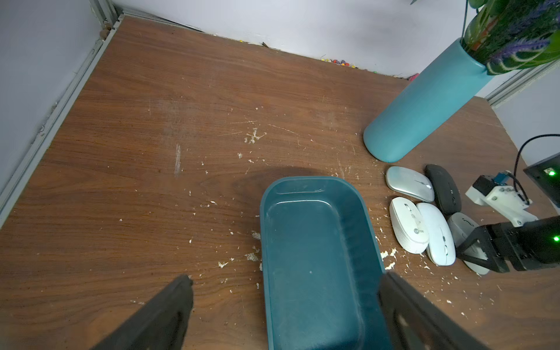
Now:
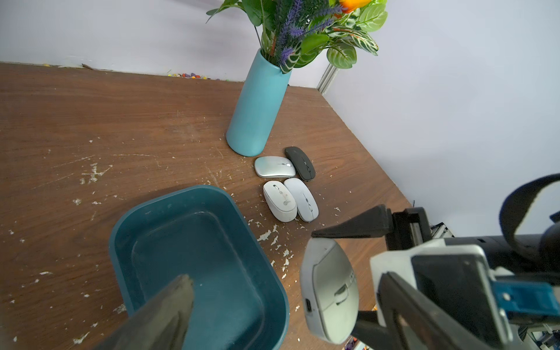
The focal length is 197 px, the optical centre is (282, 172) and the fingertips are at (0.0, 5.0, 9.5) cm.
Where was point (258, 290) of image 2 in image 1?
[362, 311]
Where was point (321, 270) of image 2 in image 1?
out of view
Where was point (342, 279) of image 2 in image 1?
out of view
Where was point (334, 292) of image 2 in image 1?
out of view
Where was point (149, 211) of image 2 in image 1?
[289, 185]
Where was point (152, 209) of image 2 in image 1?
[292, 184]
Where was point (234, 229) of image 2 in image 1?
[355, 236]
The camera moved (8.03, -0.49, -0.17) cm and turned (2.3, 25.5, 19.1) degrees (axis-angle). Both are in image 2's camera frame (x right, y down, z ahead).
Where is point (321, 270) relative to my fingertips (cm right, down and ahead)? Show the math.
Same point in image 1: out of view, so can't triangulate
Estimated depth ≈ 14.0 cm
Right of the camera ≈ 2.8 cm
Down from the camera ≈ 6.5 cm
Offset = (right, down, depth) - fingertips = (2.8, 6.5, 14.0) - (0.0, 5.0, 9.5) = (2.8, 1.5, 4.5) cm
Between the fingers? no
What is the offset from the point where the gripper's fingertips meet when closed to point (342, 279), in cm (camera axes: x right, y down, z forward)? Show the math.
Same point in image 1: out of view, so can't triangulate
Estimated depth ≈ 14.9 cm
Right of the camera ≈ 4.6 cm
Down from the camera ≈ 7.6 cm
Offset = (right, down, depth) - fingertips = (4.6, 7.6, 14.9) - (0.0, 5.0, 9.5) = (4.6, 2.6, 5.4) cm
Between the fingers? no
